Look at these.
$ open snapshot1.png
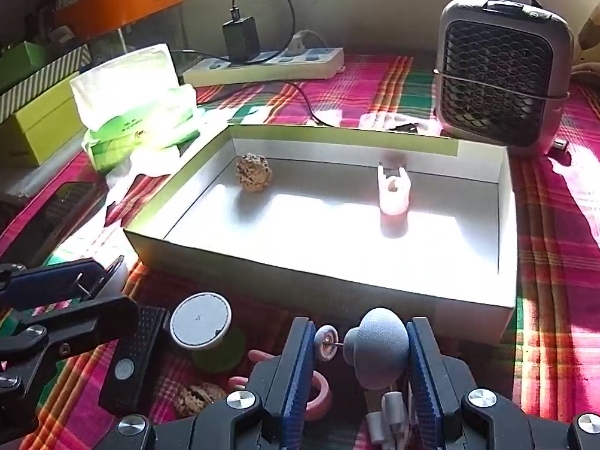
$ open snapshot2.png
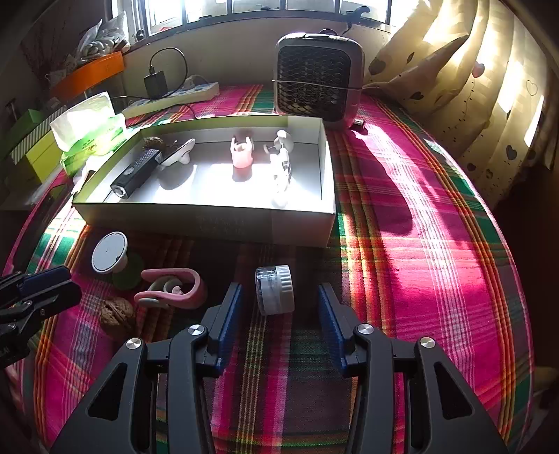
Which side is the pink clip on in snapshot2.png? left
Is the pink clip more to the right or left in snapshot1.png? right
